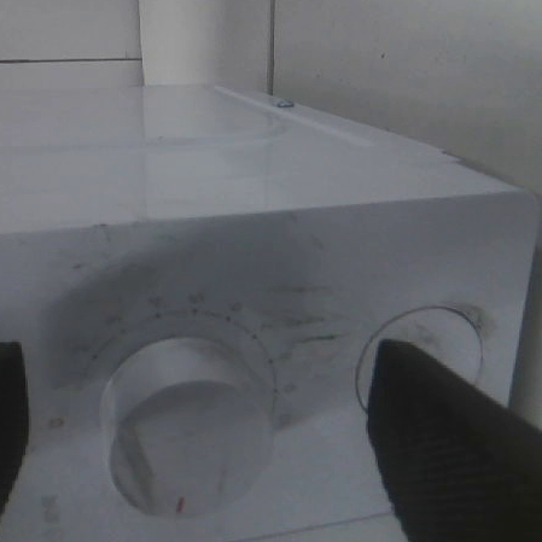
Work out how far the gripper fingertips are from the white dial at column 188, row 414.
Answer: Approx. 0.9cm.
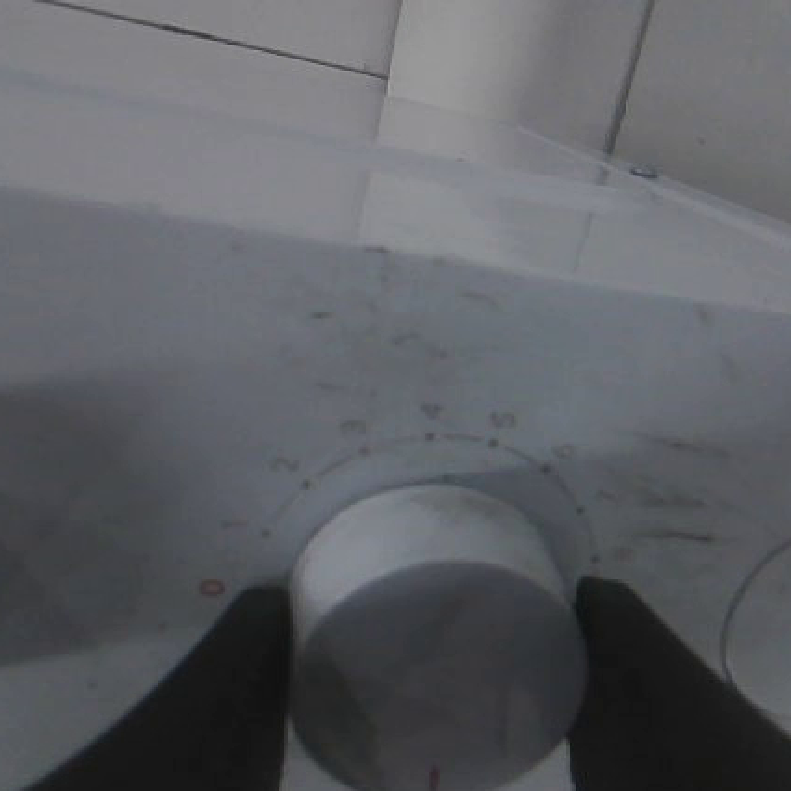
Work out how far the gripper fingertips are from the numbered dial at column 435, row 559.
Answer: Approx. 2.2cm.
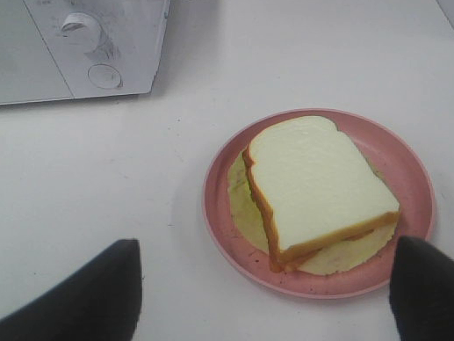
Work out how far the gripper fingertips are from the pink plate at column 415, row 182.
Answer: Approx. 32.3cm.
